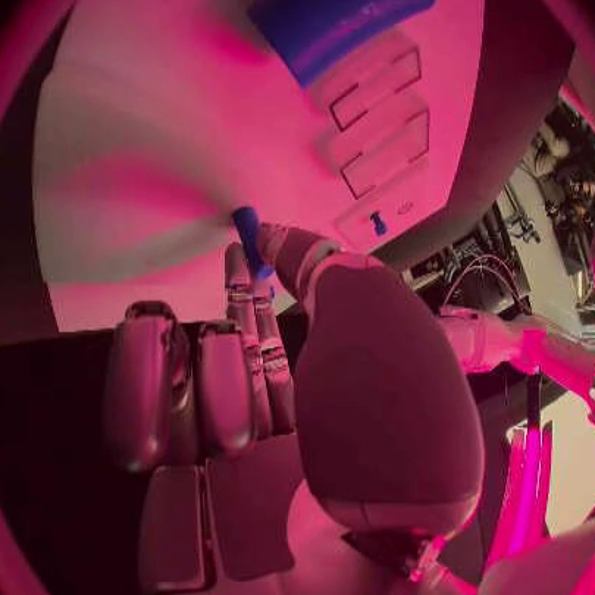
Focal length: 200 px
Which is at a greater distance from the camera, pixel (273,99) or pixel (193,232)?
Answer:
Pixel (193,232).
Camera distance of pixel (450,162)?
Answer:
Roughly 16.3 cm.
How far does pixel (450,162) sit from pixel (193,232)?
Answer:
Roughly 26.3 cm.
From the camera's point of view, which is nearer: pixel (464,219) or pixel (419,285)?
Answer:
Pixel (464,219).
